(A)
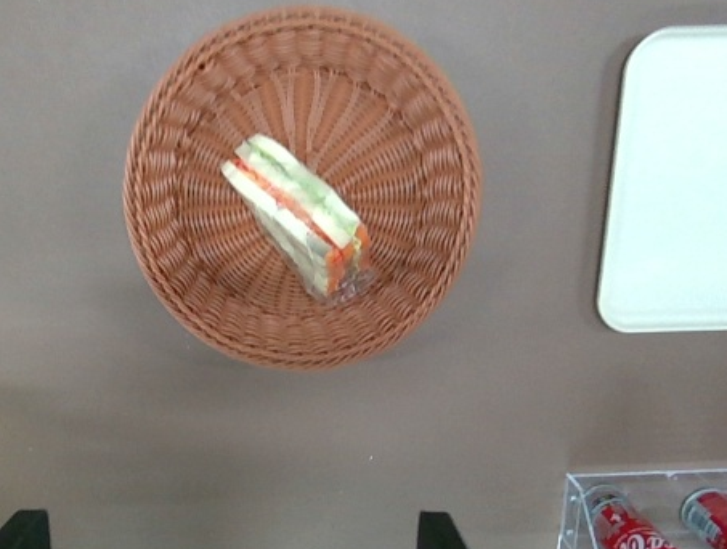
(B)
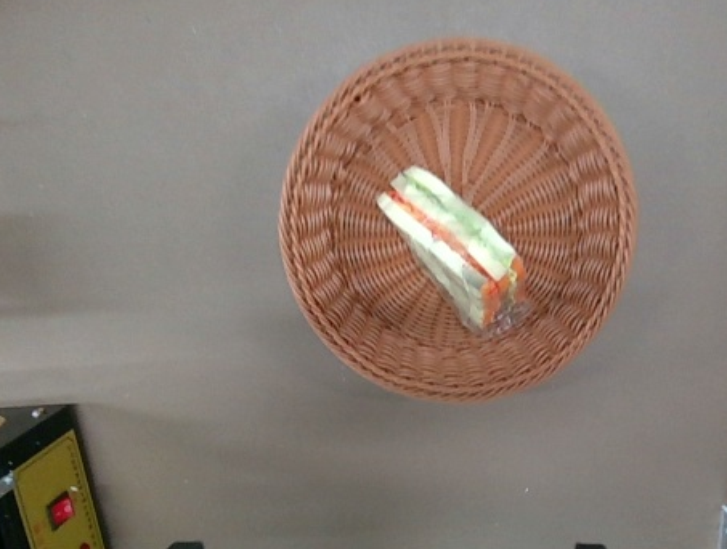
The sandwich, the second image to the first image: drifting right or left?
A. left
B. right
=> A
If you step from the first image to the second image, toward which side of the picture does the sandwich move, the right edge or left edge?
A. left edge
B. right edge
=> B
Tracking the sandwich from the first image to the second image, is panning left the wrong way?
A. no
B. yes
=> B
